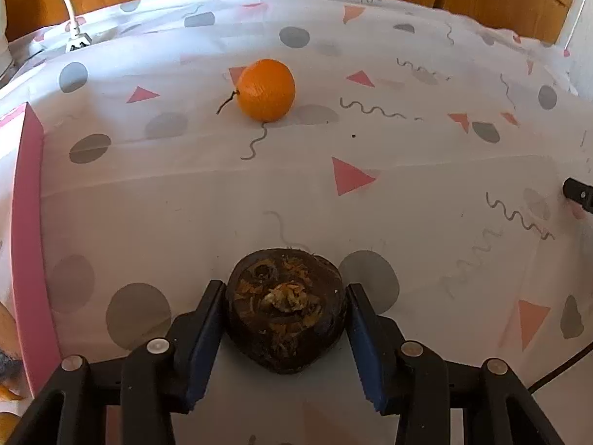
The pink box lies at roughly 0.106m from the camera.
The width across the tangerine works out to 0.038m.
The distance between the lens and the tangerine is 0.168m.
